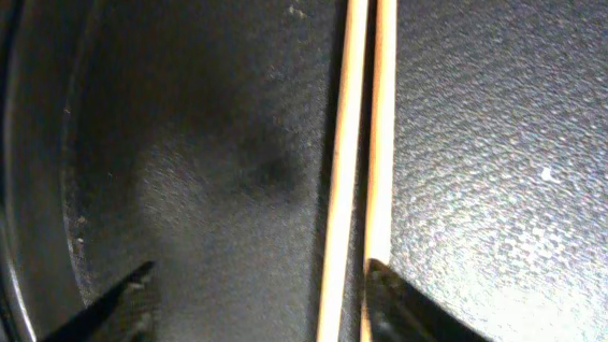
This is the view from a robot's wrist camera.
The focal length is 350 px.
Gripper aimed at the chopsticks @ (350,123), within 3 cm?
no
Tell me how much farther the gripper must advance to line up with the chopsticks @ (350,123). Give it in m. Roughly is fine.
0.03
